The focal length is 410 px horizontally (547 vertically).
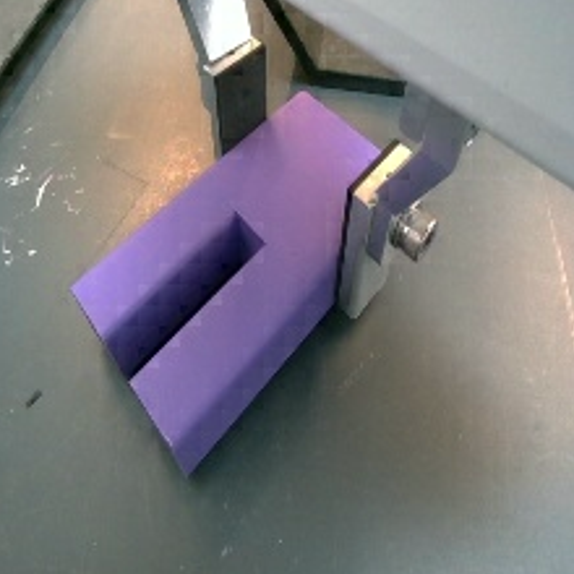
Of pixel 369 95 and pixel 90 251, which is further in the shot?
pixel 369 95

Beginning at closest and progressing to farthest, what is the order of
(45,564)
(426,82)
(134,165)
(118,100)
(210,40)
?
(426,82) → (45,564) → (210,40) → (134,165) → (118,100)

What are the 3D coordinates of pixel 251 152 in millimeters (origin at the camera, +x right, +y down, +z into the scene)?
(-14, -39, 159)

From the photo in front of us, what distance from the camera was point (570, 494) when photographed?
0.383 feet

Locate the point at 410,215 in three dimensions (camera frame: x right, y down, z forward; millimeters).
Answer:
(36, -16, 120)

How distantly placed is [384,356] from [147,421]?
78mm

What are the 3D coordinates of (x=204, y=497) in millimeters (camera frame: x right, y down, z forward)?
(-24, 46, 115)

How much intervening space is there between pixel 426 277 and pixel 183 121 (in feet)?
0.39

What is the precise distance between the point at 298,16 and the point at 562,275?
0.14 meters

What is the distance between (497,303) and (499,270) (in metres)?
0.01

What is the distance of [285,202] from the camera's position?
0.486 feet

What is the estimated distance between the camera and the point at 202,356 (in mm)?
122

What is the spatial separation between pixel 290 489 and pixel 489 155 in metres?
0.14

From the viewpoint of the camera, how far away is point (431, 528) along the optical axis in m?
0.11

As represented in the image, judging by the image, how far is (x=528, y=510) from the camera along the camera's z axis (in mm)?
115

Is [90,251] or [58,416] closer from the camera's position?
[58,416]

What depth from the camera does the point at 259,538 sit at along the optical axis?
0.11 m

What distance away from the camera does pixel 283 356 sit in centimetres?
13.5

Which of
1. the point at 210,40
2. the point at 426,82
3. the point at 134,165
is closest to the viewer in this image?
the point at 426,82

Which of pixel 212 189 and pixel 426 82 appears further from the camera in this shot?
pixel 212 189

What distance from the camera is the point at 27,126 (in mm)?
188

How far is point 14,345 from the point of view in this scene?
0.447ft
